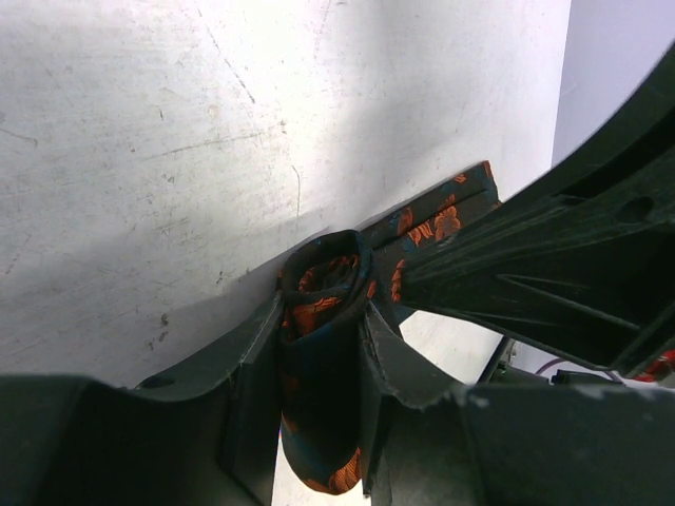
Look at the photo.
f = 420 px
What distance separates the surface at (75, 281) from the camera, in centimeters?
Around 10 cm.

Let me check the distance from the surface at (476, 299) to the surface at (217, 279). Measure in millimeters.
I get 93 mm.

